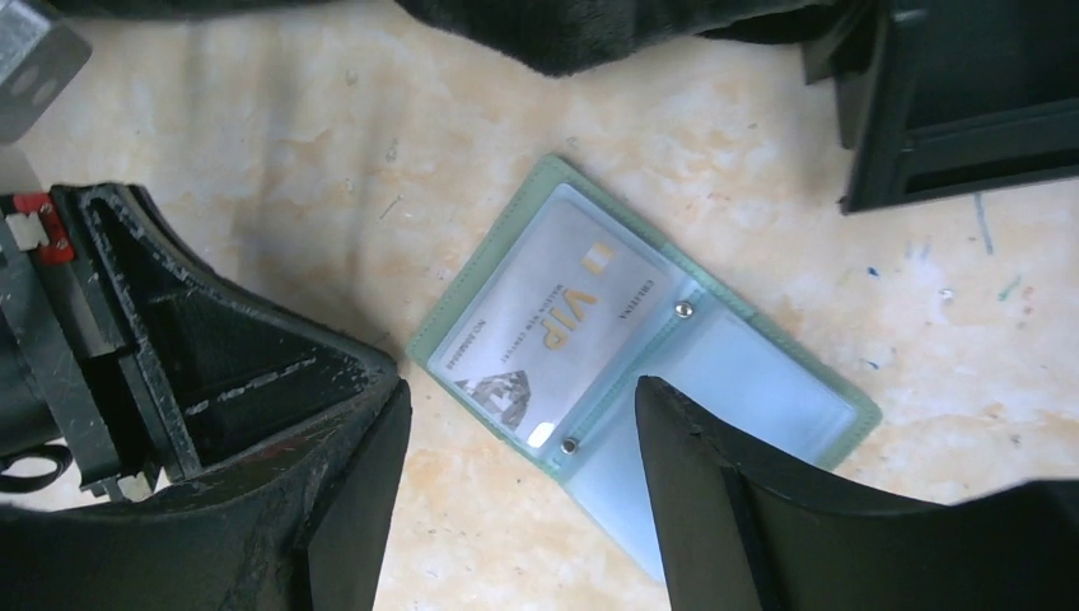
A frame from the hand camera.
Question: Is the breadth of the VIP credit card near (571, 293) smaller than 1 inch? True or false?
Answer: False

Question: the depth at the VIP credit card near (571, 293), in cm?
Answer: 21.9 centimeters

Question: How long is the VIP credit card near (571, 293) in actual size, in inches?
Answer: 3.5 inches

